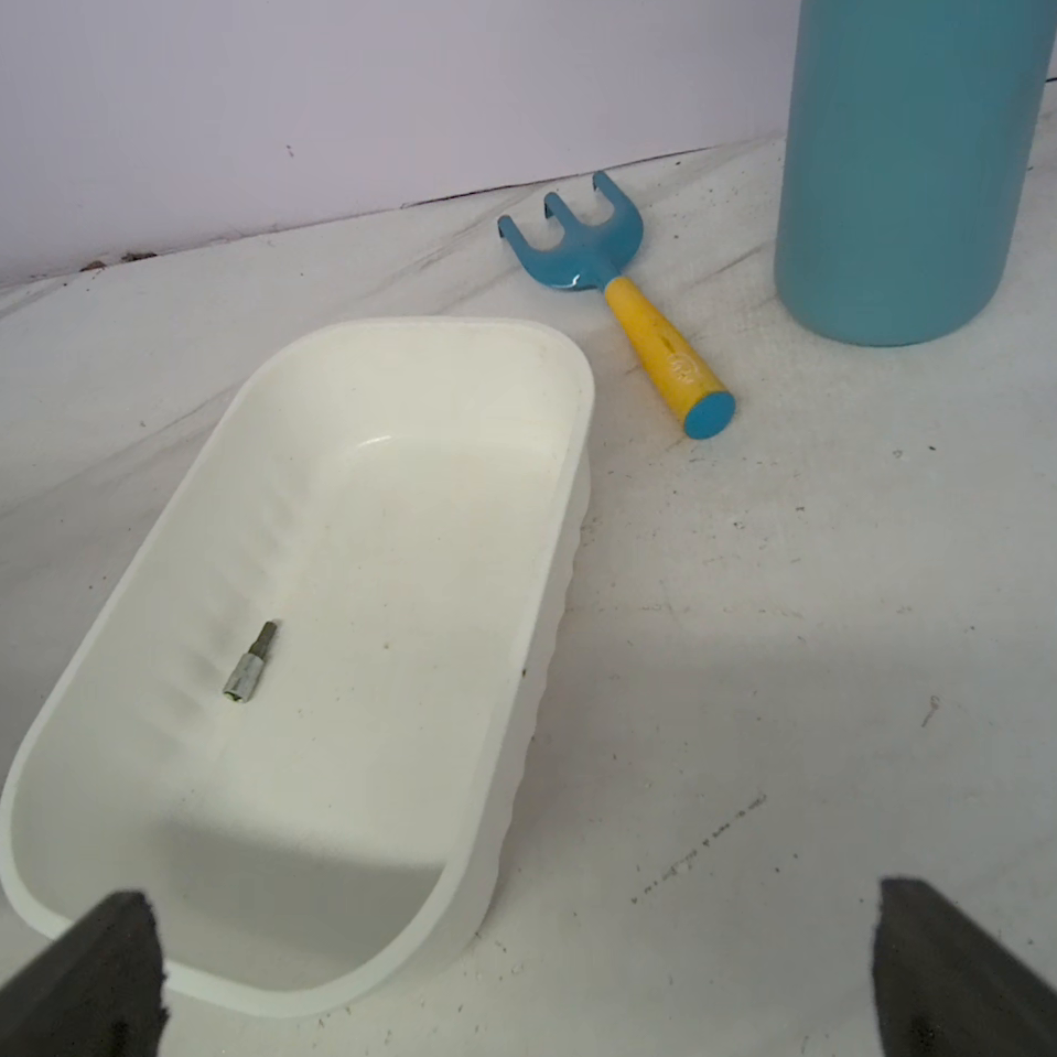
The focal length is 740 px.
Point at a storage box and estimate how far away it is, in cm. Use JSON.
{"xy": [379, 565], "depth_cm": 33.8}
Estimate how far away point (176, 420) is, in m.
0.45
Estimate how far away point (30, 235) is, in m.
0.58
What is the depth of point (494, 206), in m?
0.50
